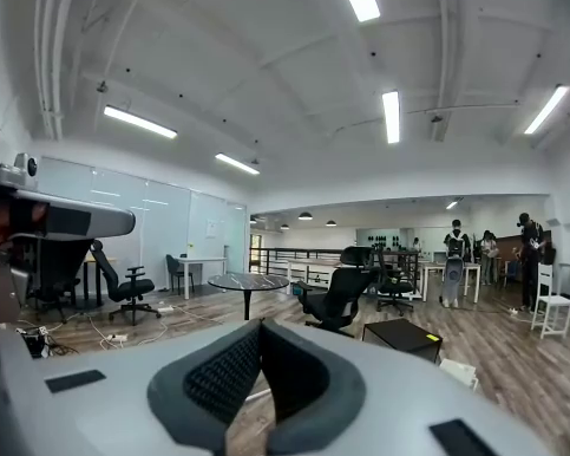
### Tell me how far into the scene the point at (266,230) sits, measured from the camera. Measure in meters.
6.33 m

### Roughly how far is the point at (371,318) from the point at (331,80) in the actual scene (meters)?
3.74 m

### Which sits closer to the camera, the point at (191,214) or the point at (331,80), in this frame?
the point at (331,80)

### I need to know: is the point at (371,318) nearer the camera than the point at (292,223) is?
yep

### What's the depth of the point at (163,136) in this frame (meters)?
3.20 m

